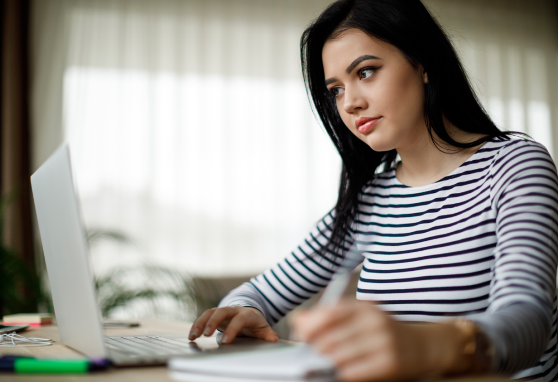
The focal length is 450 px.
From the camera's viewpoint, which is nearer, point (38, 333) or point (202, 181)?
point (38, 333)

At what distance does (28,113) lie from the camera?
8.23 ft

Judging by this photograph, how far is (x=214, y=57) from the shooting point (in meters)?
2.92

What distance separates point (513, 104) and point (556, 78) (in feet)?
1.63

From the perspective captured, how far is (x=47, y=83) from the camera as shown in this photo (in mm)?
2553

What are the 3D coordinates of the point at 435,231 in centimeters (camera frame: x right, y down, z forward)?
(32, 8, 91)

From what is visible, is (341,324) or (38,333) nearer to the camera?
(341,324)

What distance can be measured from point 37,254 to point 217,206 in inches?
40.8

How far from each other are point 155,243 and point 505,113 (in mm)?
2843

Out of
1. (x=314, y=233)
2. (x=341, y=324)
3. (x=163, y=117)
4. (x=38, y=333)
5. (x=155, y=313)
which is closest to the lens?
(x=341, y=324)

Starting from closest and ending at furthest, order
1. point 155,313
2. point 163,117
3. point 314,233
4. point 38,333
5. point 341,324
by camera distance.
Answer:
point 341,324, point 38,333, point 314,233, point 155,313, point 163,117

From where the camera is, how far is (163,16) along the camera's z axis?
2.81 m

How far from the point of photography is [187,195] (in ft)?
9.12

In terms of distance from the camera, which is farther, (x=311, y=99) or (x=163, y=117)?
(x=163, y=117)

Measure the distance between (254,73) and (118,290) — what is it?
5.38ft

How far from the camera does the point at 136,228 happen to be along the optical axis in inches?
105

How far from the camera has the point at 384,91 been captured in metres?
0.91

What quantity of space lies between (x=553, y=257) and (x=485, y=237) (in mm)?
209

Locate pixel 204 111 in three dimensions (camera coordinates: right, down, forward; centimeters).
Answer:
(-47, -50, 285)

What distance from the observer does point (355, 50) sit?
0.95m

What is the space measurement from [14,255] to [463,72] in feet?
6.44

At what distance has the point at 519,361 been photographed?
481 millimetres

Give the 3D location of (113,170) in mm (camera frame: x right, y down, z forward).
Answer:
(-982, -123, 2646)
